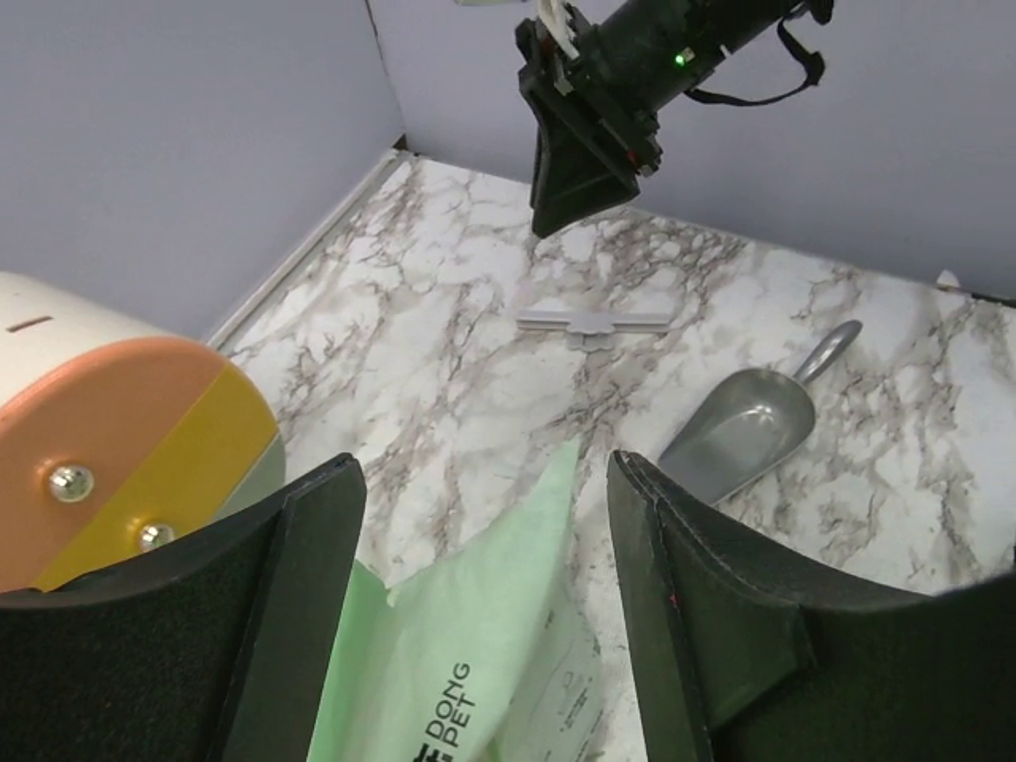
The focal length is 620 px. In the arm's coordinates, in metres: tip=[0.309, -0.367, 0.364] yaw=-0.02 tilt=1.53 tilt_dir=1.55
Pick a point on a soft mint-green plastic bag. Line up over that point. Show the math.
Soft mint-green plastic bag: pixel (467, 662)
Spot straight below the gripper: (533, 651)
Offset right in the image ≈ -0.027 m
Offset up in the image ≈ -0.009 m
Image right, in the arm's axes = (cos(yaw), sin(yaw)) = (cos(-0.02), sin(-0.02)) = (1.000, -0.020)
Image up, in the arm's axes = (-sin(yaw), cos(yaw)) = (0.020, 1.000)
Move = offset right · image right + offset up · image up = -0.027 · (1.000, -0.020) + (-0.009) · (0.020, 1.000) = (-0.027, -0.008) m
New position = tip + move = (0.309, -0.367) + (-0.027, -0.008) = (0.282, -0.375) m
Distance to move = √((-0.027)² + (-0.008)²) = 0.028 m
Lined up before the move (within 0.02 m)? 0.028 ≥ 0.02, so no
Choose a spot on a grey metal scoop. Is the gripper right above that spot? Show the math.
Grey metal scoop: pixel (756, 416)
Spot straight below the gripper: (533, 651)
Offset right in the image ≈ 0.188 m
Offset up in the image ≈ 0.230 m
Image right, in the arm's axes = (cos(yaw), sin(yaw)) = (cos(-0.02), sin(-0.02)) = (1.000, -0.020)
Image up, in the arm's axes = (-sin(yaw), cos(yaw)) = (0.020, 1.000)
Move = offset right · image right + offset up · image up = 0.188 · (1.000, -0.020) + 0.230 · (0.020, 1.000) = (0.193, 0.226) m
New position = tip + move = (0.309, -0.367) + (0.193, 0.226) = (0.502, -0.141) m
Distance to move = √(0.193² + 0.226²) = 0.297 m
Lined up (within 0.02 m)? 0.297 ≥ 0.02, so no
